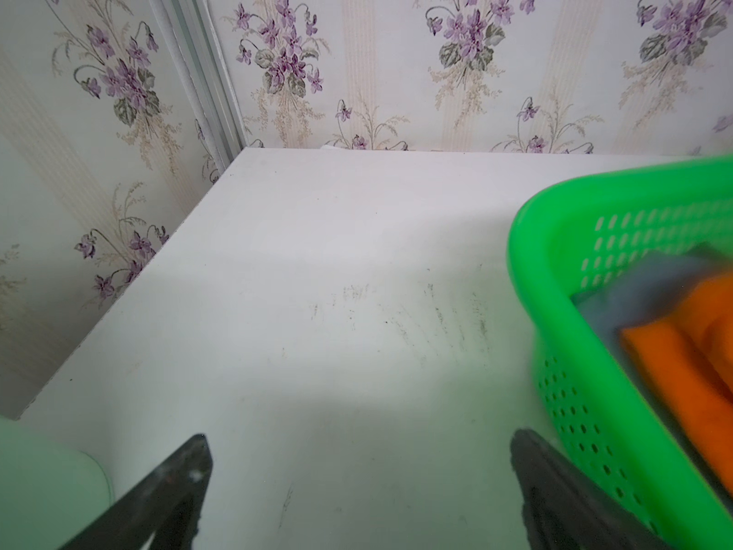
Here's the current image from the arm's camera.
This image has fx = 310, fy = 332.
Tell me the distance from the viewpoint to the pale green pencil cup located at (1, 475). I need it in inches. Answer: 4.7 inches
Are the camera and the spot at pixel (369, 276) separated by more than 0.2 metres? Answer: yes
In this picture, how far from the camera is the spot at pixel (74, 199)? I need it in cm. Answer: 26.8 centimetres
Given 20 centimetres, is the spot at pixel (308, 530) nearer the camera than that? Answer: yes
